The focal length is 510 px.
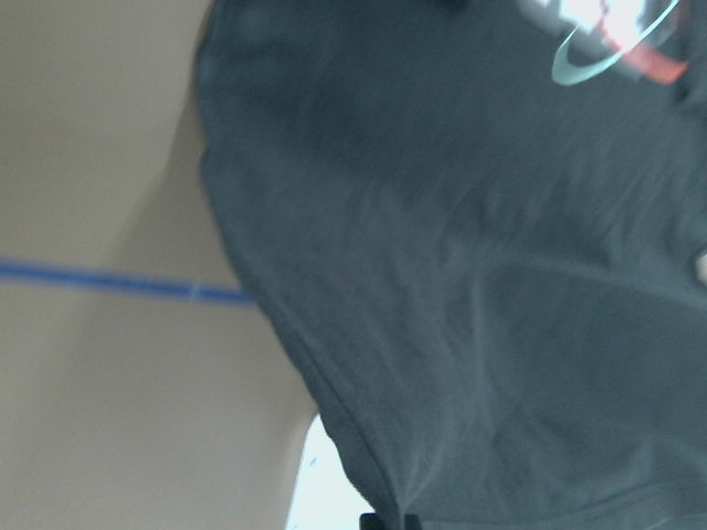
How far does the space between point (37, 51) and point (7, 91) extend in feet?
0.086

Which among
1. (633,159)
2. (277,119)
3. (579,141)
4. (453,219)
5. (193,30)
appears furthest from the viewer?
(633,159)

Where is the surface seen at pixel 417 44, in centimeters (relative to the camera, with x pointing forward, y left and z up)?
(34.7, -4.2, 15.1)

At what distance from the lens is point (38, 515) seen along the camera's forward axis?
0.988 feet

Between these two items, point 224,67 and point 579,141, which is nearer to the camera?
point 224,67

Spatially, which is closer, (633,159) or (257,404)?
(257,404)

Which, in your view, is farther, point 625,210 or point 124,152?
point 625,210

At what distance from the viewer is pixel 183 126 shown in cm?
29.9

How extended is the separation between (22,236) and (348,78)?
0.703 ft

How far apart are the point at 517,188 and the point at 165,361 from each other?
28.7 cm

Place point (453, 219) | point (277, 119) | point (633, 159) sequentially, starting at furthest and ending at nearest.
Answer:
point (633, 159), point (453, 219), point (277, 119)

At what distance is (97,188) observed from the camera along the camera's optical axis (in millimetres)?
293

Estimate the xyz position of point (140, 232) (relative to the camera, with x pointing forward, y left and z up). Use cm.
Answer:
(30.3, 12.6, 2.1)

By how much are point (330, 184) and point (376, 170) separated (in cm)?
3.9

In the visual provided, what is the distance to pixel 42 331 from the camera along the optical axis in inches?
11.16

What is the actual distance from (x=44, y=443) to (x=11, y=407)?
0.092ft

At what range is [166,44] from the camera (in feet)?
0.948

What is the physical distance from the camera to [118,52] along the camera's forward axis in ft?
0.932

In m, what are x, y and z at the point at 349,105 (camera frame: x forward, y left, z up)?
(0.337, 0.003, 0.107)

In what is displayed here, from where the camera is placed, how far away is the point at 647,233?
1.577ft

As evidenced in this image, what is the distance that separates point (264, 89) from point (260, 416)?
0.692 feet

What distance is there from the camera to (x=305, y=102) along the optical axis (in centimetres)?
32.5

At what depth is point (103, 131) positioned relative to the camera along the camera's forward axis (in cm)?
29.0
